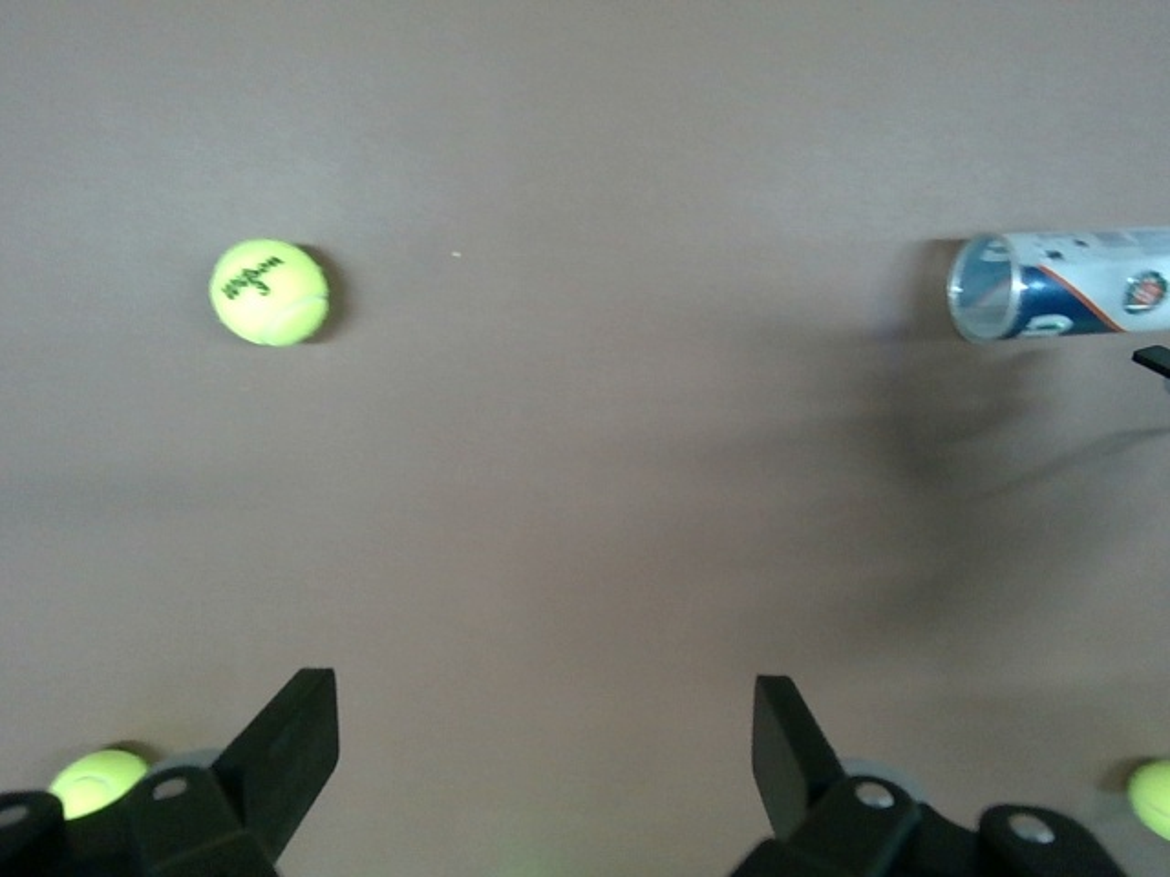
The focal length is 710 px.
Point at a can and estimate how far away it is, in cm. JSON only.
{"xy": [1068, 284], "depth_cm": 45.9}
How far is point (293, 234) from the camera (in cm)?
48.7
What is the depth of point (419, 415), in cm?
52.5
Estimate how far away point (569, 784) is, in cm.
61.7
